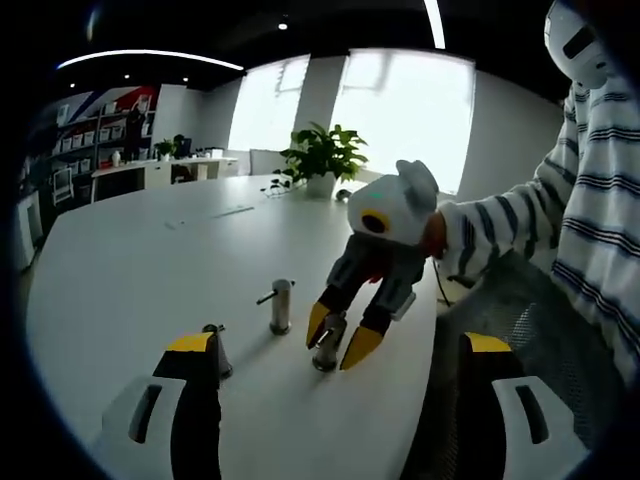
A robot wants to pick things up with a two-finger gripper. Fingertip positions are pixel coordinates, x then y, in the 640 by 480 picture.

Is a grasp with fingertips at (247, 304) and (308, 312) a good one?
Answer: Yes

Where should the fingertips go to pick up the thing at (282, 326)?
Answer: [[265, 292], [295, 323]]

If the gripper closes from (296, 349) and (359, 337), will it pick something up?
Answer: No

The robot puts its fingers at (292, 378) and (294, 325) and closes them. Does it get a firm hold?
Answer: No

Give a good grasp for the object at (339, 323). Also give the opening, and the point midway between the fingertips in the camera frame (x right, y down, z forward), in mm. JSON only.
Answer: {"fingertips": [[325, 321], [337, 367]], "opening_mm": 58, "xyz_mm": [-3, 92, 183]}

